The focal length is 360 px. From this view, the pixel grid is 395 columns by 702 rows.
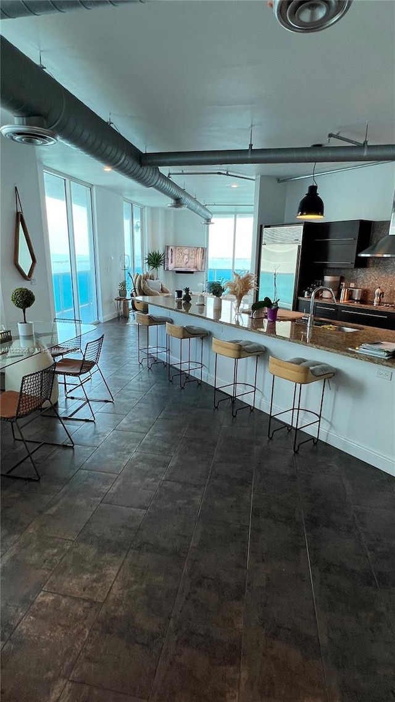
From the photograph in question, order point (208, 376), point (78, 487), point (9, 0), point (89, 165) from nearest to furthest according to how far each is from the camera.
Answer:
point (9, 0), point (78, 487), point (208, 376), point (89, 165)

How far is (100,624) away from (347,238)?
19.7 feet

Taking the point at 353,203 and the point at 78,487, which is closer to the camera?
the point at 78,487

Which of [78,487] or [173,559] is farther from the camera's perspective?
[78,487]

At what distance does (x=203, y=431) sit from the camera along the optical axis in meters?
3.50

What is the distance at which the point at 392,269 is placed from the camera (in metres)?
5.61

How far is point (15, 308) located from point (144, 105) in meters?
2.88

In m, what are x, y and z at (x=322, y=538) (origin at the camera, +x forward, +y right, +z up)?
(2.20, 0.77, -1.15)

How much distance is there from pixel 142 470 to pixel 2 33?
11.0 feet

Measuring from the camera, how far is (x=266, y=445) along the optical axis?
3.27 metres

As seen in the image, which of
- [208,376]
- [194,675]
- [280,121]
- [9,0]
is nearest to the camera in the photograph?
[194,675]

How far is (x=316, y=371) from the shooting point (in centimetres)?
305

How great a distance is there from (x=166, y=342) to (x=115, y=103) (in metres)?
3.12

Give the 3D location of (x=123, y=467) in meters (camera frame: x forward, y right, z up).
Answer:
(2.86, -0.59, -0.93)

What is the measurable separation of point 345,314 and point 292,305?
106 cm

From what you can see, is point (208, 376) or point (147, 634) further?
point (208, 376)

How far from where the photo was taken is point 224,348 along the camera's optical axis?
378cm

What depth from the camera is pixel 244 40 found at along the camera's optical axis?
2482 millimetres

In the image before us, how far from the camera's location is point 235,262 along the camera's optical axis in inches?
475

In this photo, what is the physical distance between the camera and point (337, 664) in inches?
59.9

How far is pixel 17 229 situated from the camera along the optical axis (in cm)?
467

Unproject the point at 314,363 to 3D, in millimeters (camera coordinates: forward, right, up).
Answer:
(3299, 1075, -111)

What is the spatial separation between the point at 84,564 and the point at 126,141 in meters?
4.12
